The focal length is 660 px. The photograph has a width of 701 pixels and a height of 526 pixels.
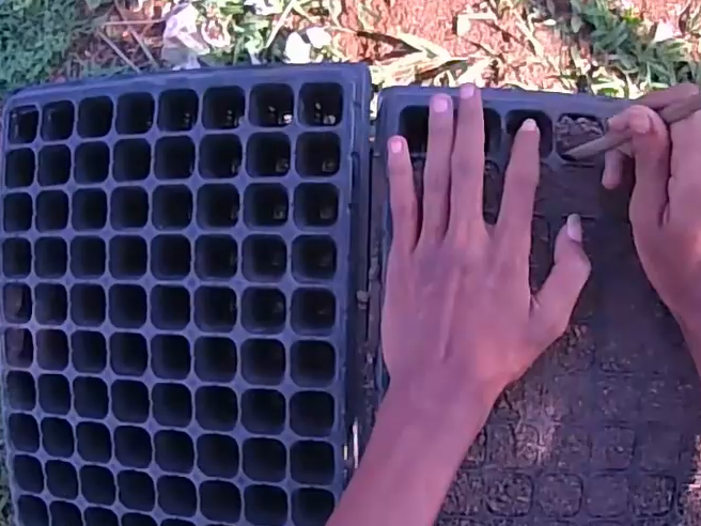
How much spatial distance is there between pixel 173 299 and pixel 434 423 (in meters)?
0.19

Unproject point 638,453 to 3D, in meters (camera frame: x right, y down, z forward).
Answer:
(0.178, 0.117, 0.367)

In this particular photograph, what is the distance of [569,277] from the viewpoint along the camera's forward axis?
342mm

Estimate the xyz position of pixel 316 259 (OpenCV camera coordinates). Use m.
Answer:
(-0.022, -0.003, 0.426)

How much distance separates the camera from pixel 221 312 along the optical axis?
1.325ft

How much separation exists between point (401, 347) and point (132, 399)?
0.611ft

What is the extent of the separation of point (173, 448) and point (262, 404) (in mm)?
72

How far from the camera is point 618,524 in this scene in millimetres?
368

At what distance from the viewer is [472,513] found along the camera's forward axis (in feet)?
1.25

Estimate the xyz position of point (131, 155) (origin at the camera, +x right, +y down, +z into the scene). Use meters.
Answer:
(-0.145, -0.072, 0.413)

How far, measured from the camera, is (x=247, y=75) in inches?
15.70

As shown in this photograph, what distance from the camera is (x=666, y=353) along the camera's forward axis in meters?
0.36

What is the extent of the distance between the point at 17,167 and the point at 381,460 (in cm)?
32.3

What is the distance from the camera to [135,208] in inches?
16.20

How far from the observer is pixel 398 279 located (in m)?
0.37

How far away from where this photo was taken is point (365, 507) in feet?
1.01

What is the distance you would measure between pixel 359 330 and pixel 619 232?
6.68 inches
